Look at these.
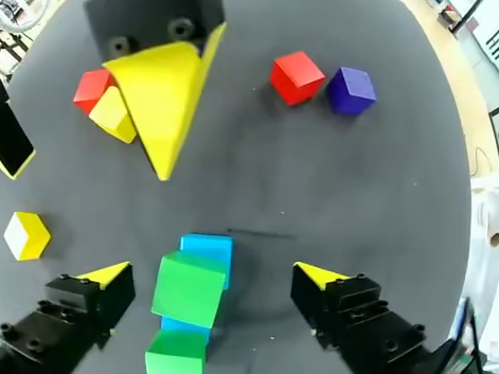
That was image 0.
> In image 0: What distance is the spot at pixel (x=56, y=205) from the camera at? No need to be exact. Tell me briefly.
Around 6 inches.
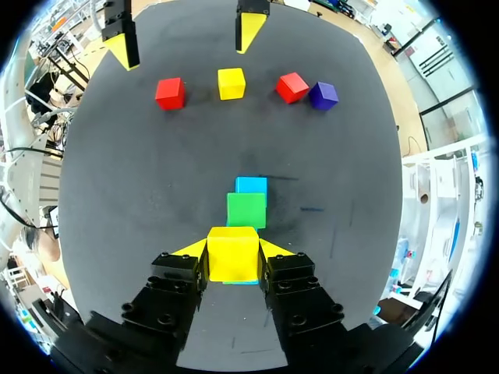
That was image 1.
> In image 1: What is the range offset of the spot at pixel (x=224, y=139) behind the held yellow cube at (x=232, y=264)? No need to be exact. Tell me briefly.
4 inches.
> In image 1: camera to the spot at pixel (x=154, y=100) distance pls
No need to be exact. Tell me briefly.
7 inches, roughly.
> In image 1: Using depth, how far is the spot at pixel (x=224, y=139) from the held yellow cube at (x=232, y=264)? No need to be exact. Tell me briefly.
approx 6 inches
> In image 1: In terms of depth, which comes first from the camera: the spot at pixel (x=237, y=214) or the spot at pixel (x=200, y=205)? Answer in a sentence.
That's the spot at pixel (x=237, y=214).
